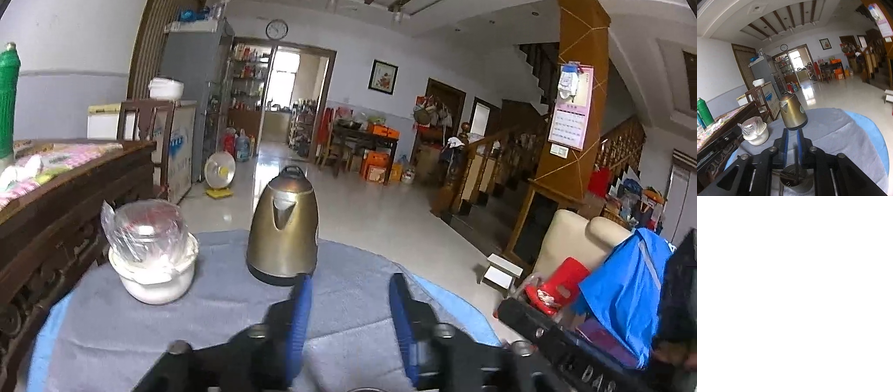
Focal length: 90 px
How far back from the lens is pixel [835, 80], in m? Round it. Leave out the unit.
3.6
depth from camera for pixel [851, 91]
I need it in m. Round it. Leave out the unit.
2.2
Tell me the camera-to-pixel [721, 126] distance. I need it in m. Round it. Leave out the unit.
0.5
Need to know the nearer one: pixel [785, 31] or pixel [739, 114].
pixel [739, 114]
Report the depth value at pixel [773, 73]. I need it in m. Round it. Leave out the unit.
3.0
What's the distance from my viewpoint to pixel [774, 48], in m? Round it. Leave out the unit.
4.1
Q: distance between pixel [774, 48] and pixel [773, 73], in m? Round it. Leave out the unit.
2.0
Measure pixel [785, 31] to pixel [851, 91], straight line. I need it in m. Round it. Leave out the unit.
3.4
